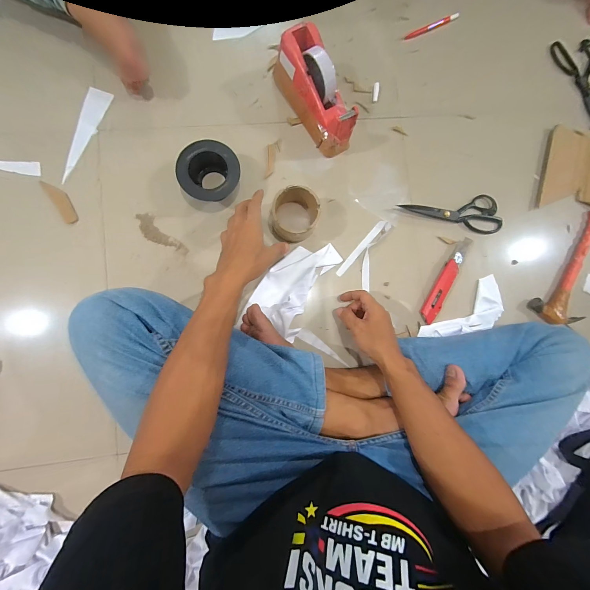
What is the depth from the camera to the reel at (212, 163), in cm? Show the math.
Edges: (175, 171), (240, 171)
Physical size across the view ~ 12.0 cm
Size in pixels = 240 - 175 = 65 px
Focal length ~ 280 px
Depth = focal length * physical size / size in pixels = 280 * 12.0 / 65 = 51.7 cm
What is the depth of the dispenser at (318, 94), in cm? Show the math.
Edges: (283, 32), (344, 151)
Physical size across the view ~ 24.5 cm
Size in pixels = sqrt((344 - 283)**2 + (151 - 32)**2) = 134 px
Depth = focal length * physical size / size in pixels = 280 * 24.5 / 134 = 51.2 cm
